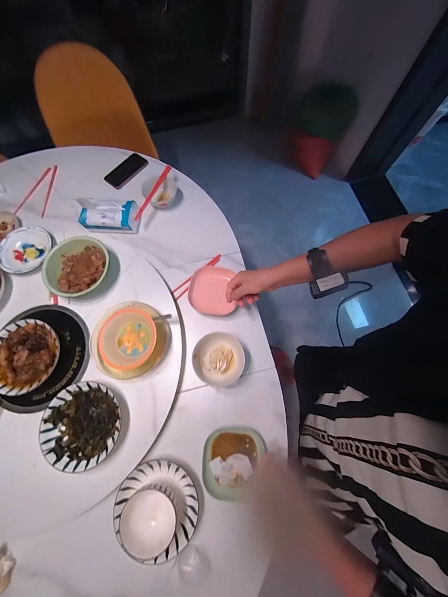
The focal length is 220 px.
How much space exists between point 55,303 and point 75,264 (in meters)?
0.123

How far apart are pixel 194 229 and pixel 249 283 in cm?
35.8

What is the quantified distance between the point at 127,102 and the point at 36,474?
139.5cm

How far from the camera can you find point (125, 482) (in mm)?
504

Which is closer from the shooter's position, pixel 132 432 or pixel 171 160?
pixel 132 432

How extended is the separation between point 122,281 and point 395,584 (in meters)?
0.765

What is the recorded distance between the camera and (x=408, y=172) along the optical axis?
1700 millimetres

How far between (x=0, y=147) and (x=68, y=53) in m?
1.590

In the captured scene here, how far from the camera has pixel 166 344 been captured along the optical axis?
59.0 cm

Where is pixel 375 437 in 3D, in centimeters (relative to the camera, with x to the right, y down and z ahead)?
(19.0, 17.4, 27.9)

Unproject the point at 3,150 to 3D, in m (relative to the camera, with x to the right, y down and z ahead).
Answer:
(-1.870, -1.254, 1.884)

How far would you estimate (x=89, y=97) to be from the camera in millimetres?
992

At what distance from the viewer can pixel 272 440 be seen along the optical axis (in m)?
0.540

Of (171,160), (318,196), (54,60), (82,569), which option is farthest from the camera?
(171,160)

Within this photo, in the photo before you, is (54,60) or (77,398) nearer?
(77,398)

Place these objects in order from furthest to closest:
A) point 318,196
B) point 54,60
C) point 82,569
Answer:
point 318,196 > point 54,60 > point 82,569

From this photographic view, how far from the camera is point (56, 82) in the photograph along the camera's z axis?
0.965 metres

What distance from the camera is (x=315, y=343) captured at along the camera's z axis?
137.4cm

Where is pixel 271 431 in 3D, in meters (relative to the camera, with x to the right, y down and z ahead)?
(0.118, 0.328, 0.549)

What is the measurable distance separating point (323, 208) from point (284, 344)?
108.8cm

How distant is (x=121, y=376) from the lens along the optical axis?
1.782ft

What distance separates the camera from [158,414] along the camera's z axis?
55.1cm

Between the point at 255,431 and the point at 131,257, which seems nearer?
the point at 255,431
